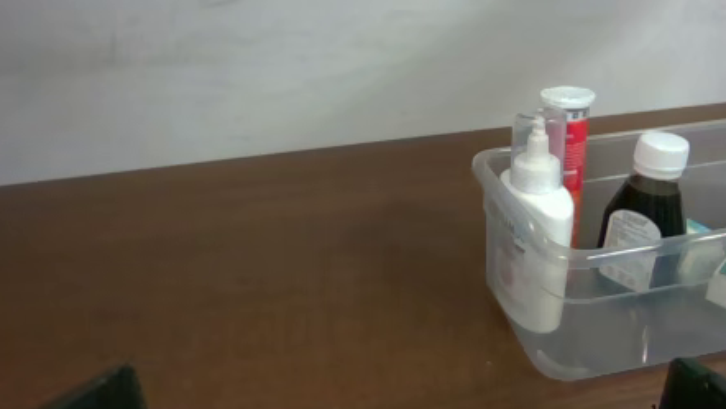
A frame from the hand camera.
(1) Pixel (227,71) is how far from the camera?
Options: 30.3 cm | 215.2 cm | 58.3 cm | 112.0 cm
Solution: 58.3 cm
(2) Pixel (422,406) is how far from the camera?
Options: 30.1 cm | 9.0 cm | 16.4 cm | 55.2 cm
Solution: 30.1 cm
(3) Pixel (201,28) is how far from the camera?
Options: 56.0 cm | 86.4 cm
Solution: 56.0 cm
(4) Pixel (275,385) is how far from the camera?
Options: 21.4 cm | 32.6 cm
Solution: 32.6 cm
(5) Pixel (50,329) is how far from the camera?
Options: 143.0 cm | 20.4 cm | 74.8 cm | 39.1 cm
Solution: 39.1 cm
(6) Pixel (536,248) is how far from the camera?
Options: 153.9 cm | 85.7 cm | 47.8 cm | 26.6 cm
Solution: 26.6 cm
